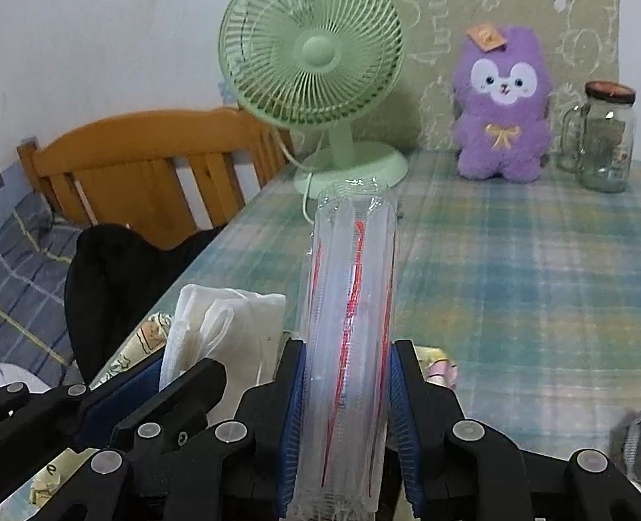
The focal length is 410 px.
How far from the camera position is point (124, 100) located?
79.3 centimetres

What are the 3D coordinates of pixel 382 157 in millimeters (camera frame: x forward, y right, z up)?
(591, 92, 152)

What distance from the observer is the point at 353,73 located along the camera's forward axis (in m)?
0.426

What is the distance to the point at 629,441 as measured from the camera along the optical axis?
0.174 metres

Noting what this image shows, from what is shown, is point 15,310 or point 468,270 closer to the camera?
point 468,270

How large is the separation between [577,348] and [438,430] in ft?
0.905

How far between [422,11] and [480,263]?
0.385m

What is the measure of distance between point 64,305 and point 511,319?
849mm

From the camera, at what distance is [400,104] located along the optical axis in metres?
0.611

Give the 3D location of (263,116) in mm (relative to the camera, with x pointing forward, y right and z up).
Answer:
(458, -68, 168)

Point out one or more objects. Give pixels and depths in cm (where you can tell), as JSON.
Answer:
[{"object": "plaid tablecloth", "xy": [582, 272], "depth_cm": 34.6}, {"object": "purple plush", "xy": [503, 105], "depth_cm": 46.2}, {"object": "fan", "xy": [313, 53], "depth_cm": 39.8}, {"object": "clear air-cushion pack", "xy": [350, 325]}, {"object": "jar", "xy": [605, 139], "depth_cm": 41.1}]

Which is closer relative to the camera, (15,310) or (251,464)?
(251,464)

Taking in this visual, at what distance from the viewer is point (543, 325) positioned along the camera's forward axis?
12.18 inches

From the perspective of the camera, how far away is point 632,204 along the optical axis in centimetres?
41.6

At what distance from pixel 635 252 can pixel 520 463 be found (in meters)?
0.415

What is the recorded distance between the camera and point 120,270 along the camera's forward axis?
31.31 inches

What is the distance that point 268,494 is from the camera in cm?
6.8

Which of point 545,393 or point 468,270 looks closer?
point 545,393
